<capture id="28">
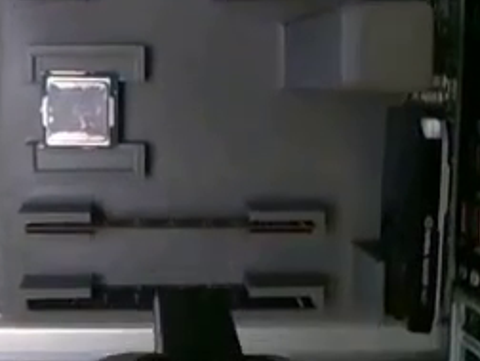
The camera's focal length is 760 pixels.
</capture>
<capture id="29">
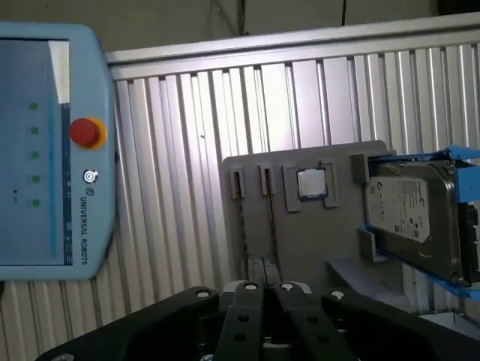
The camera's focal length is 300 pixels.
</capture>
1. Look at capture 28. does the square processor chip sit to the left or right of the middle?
left
